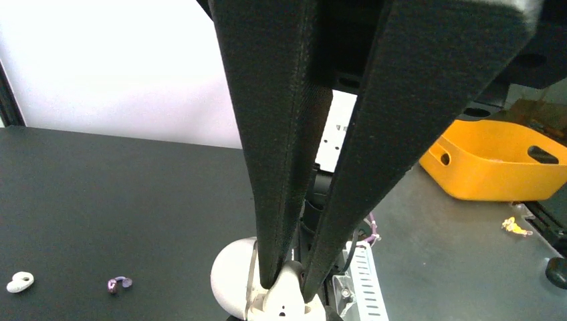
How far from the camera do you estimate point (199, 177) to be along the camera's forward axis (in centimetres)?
61.9

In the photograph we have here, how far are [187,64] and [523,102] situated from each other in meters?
3.142

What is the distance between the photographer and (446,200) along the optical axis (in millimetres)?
651

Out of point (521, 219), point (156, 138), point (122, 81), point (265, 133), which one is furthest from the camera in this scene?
point (156, 138)

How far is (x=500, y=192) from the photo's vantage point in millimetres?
635

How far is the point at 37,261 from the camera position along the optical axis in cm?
40.4

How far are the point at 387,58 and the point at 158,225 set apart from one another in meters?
0.518

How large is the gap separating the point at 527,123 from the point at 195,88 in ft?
10.644

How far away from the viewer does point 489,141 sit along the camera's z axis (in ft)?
2.626

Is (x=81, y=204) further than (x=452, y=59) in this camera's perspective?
Yes

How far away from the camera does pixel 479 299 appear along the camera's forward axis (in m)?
0.444

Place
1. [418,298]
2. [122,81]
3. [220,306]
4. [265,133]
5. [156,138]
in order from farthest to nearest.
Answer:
[156,138] → [122,81] → [418,298] → [220,306] → [265,133]

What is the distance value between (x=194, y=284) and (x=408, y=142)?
42.4 cm

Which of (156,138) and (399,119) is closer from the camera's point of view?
(399,119)

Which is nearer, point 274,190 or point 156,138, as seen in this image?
point 274,190

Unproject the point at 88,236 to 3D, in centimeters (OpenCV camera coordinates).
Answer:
(-31.0, 11.5, 45.2)

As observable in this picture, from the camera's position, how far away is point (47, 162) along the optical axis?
1.974 feet

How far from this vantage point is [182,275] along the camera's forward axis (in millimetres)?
417

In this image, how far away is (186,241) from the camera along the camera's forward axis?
47.1cm

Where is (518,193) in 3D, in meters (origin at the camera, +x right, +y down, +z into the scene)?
(0.523, 0.069, 0.647)

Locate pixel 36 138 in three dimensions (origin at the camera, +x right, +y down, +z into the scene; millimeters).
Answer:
(-584, -58, 674)

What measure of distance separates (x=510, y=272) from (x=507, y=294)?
56 mm

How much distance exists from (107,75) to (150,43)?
141 mm
